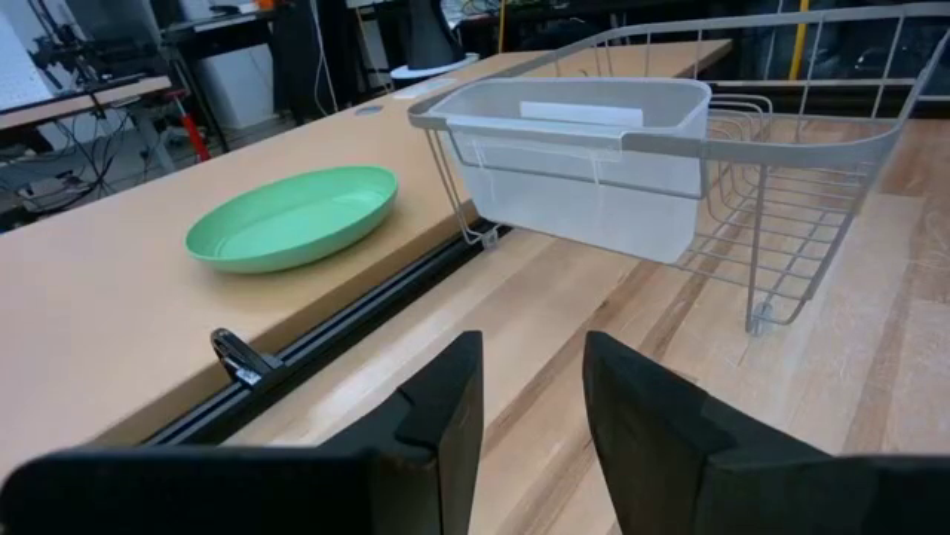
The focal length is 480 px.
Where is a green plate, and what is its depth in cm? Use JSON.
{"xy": [299, 217], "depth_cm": 64.7}
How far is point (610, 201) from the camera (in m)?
0.31
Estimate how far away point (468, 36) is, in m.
2.44
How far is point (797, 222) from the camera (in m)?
0.42
